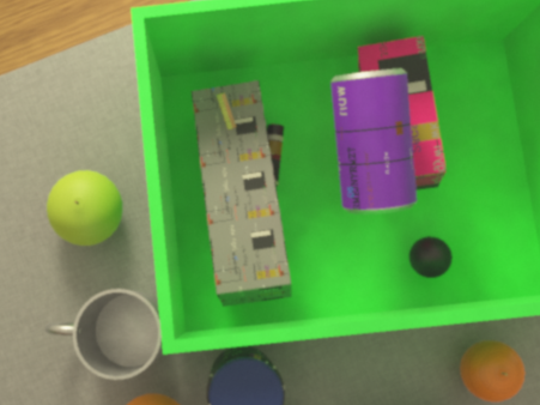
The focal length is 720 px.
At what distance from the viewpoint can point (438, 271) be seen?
741 millimetres

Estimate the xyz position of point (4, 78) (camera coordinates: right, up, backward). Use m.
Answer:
(-0.297, 0.139, -0.781)

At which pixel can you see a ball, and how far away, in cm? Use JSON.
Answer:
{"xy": [430, 257], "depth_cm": 73.6}

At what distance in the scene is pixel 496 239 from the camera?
2.578 ft

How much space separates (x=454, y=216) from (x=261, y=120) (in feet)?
0.78

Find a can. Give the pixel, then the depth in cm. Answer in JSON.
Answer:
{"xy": [374, 141], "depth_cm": 62.3}

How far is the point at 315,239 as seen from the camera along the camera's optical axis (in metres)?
0.77

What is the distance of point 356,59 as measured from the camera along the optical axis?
0.81m

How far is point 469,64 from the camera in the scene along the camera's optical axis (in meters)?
0.81

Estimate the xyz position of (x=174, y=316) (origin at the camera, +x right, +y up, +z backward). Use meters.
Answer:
(-0.082, -0.098, -0.613)

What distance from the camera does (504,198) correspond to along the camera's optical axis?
79.2 centimetres

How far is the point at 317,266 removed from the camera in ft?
2.53

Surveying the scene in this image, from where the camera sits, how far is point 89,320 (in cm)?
70.2

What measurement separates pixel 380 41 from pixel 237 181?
0.22 m
